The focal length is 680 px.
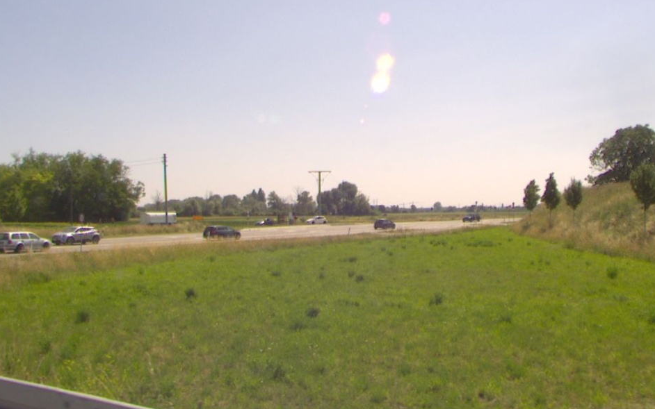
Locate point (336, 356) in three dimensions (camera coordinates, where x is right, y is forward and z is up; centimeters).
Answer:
(22, 1638, -354)

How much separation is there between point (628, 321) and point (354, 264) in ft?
76.7

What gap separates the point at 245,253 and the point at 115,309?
1213 inches

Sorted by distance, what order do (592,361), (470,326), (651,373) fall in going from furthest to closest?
(470,326) > (592,361) > (651,373)

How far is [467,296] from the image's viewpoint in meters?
26.9

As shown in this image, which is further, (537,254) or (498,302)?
(537,254)

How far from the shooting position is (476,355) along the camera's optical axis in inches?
628

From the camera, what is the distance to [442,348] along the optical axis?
16.9 meters

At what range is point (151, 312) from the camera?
24.2 meters

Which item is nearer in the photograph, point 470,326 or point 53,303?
point 470,326

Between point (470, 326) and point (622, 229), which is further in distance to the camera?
point (622, 229)

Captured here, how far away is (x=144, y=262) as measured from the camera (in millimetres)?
44405

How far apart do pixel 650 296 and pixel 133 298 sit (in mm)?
20660

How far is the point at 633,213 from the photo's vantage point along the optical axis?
57.9m

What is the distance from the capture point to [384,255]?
51.3m

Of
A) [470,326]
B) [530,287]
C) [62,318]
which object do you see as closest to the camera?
[470,326]

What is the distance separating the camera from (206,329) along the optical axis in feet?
65.8

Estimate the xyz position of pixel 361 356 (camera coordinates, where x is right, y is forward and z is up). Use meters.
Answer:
(0.82, 16.17, -3.50)

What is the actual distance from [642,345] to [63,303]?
20.6 meters

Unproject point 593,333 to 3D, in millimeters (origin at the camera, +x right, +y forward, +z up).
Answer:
(7393, 18809, -3455)

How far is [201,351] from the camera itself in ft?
56.4

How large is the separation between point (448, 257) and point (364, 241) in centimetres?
2451

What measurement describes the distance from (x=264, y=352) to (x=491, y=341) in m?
6.02
